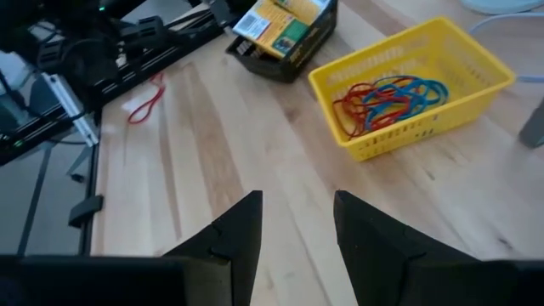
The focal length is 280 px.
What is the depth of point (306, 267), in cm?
26.2
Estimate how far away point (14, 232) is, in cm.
182.1
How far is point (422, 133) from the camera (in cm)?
27.3
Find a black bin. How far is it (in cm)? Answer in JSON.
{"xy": [278, 69], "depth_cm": 36.7}
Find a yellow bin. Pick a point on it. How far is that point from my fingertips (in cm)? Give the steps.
Where the fingertips would meet: at (299, 202), depth ~ 10.9 cm
Yellow bin: at (431, 51), depth ~ 31.0 cm
Ahead = object depth - fingertip depth = 31.0 - 10.9 = 20.1 cm
Right of the fingertips ~ 16.8 cm
Down from the fingertips ~ -13.5 cm
Total distance = sqrt(ahead**2 + right**2 + down**2) = sqrt(20.1**2 + 16.8**2 + (-13.5)**2) = 29.5 cm
